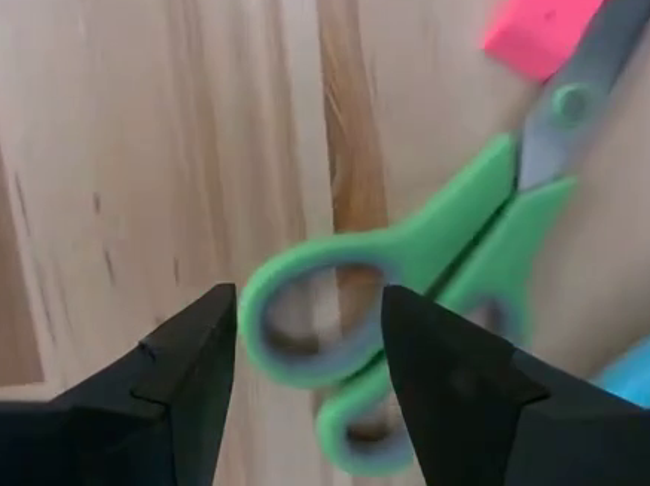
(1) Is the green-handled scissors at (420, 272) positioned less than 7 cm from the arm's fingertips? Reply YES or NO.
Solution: YES
